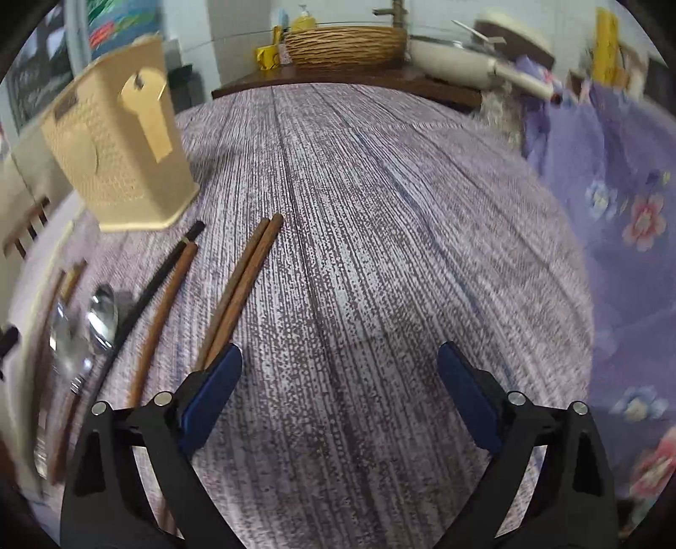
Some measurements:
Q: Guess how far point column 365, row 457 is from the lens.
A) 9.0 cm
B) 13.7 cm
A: A) 9.0 cm
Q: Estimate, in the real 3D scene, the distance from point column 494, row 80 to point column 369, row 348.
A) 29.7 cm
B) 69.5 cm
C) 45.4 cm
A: B) 69.5 cm
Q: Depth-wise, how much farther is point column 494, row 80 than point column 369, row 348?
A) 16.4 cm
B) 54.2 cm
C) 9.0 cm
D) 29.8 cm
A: D) 29.8 cm
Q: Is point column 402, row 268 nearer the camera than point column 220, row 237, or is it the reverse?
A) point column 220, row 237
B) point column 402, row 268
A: B) point column 402, row 268
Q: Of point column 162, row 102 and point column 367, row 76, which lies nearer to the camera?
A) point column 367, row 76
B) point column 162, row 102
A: B) point column 162, row 102
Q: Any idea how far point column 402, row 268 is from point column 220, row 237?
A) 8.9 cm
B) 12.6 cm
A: B) 12.6 cm
